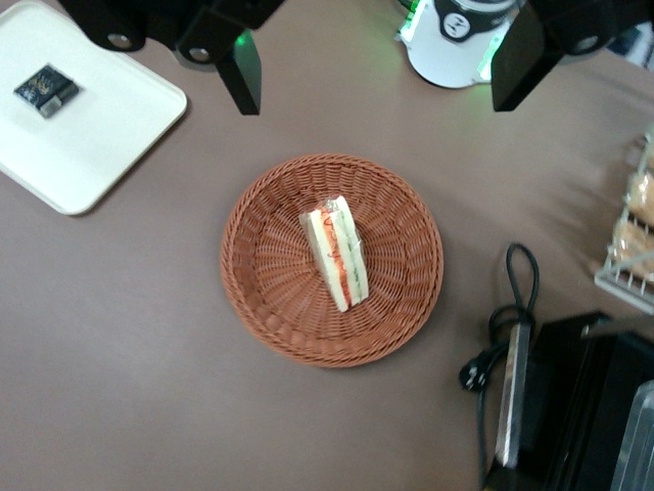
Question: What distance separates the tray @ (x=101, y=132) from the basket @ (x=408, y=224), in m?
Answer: Roughly 0.497 meters.

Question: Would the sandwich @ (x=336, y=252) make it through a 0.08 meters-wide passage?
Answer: Yes.

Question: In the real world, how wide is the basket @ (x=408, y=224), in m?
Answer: Roughly 0.294 meters.

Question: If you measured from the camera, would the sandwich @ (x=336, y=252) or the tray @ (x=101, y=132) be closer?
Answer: The sandwich.

